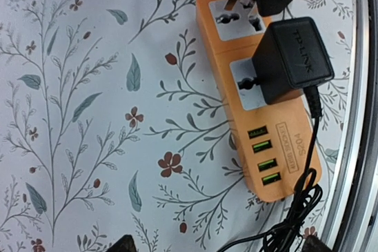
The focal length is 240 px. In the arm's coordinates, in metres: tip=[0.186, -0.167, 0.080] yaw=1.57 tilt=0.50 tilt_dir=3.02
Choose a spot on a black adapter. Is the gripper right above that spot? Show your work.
Black adapter: at (290, 60)
Spot straight below the gripper: (213, 204)
Error right in the image ≈ 0.032 m
Error up in the image ≈ 0.084 m
Image right, in the arm's axes = (cos(yaw), sin(yaw)) = (cos(1.57), sin(1.57)) = (0.001, 1.000)
Image up, in the arm's axes = (-sin(yaw), cos(yaw)) = (-1.000, 0.001)
Move = error right × image right + error up × image up = 0.032 × (0.001, 1.000) + 0.084 × (-1.000, 0.001) = (-0.084, 0.032) m
New position = tip + move = (0.186, -0.167) + (-0.084, 0.032) = (0.102, -0.135) m
Distance to move = √((-0.084)² + 0.032²) = 0.090 m
Lined up (within 0.02 m)? 0.090 ≥ 0.02, so no
